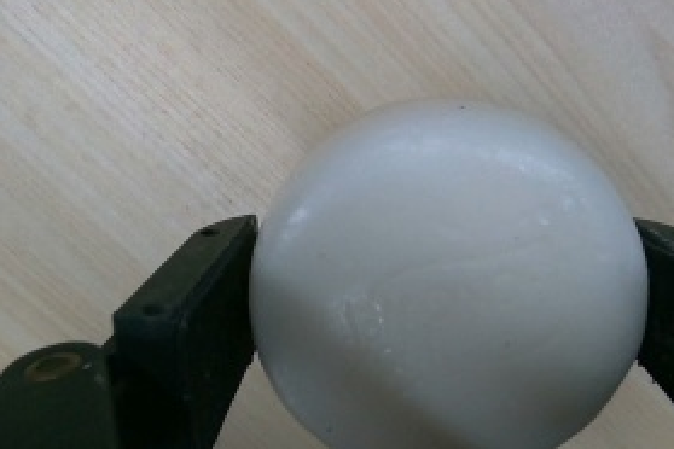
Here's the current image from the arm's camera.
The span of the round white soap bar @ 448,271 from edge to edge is 5.7 cm.
